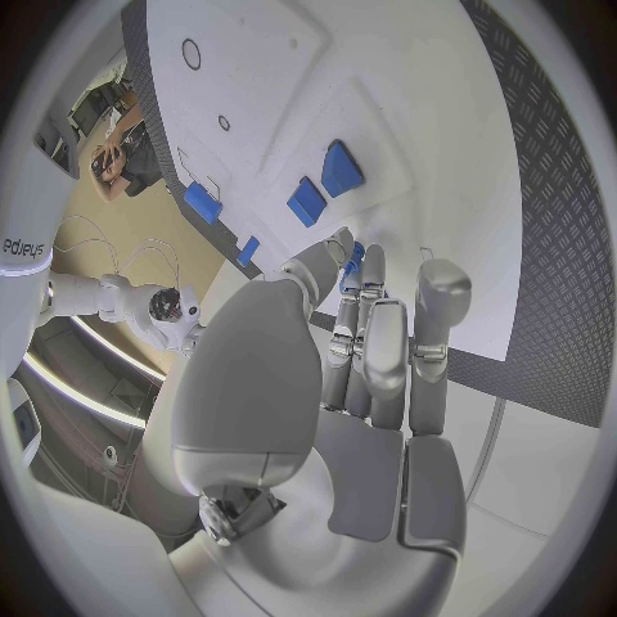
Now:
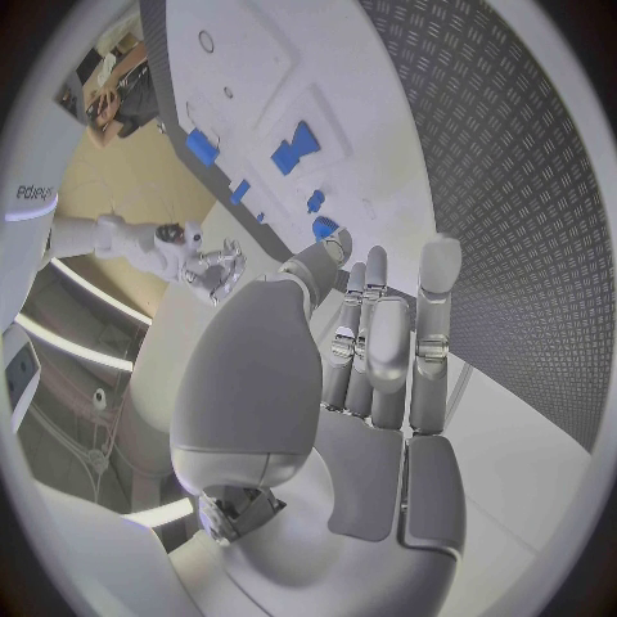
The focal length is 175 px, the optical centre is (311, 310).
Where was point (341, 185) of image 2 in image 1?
[388, 233]
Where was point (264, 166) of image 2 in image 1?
[276, 217]
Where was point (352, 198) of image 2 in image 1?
[404, 249]
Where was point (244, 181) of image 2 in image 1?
[253, 238]
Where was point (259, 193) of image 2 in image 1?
[271, 251]
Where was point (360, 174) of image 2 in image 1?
[421, 215]
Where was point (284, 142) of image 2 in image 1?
[305, 179]
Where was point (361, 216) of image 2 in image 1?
[414, 271]
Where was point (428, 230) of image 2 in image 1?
[507, 281]
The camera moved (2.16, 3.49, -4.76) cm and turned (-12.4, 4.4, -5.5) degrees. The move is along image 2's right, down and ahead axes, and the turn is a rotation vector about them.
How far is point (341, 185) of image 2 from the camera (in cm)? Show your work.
Same point in image 1: (388, 233)
Lens distortion: too large to triangulate
Depth by eye ≈ 15.2 cm
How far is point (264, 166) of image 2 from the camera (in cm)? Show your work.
Same point in image 1: (276, 217)
Lens distortion: too large to triangulate
Depth by eye ≈ 20.1 cm
